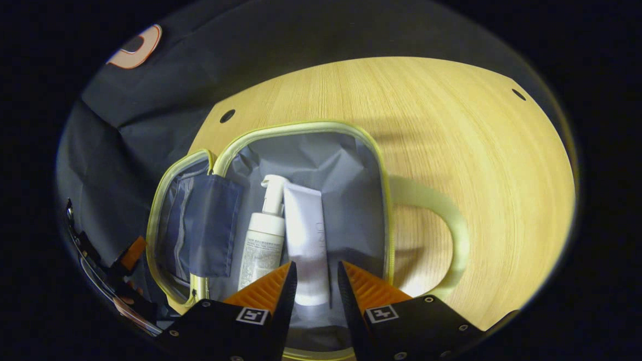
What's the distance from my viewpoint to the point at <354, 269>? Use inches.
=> 4.9 in
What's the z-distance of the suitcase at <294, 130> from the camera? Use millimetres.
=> 199 mm
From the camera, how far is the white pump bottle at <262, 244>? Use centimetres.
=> 16.9 cm
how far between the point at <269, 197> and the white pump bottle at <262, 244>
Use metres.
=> 0.062 m
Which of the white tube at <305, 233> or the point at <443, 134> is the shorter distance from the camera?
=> the white tube at <305, 233>
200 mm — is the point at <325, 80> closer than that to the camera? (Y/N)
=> N
